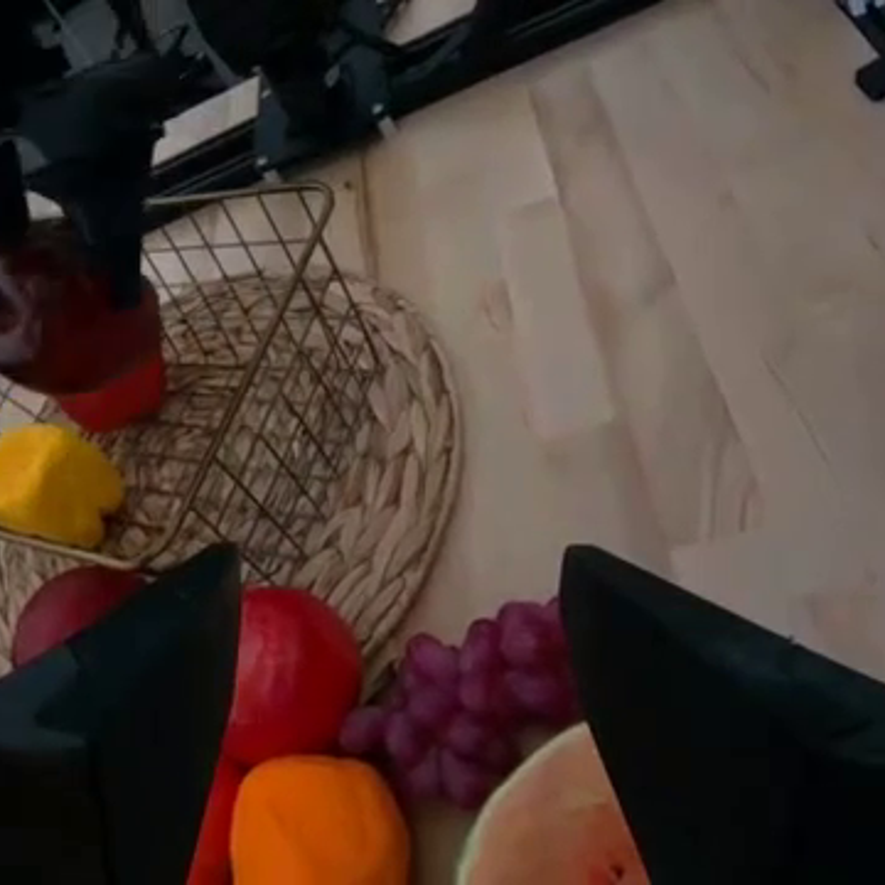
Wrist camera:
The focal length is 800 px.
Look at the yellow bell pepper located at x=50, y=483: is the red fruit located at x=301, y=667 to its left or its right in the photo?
Right
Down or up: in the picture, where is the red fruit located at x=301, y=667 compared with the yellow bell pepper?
Down
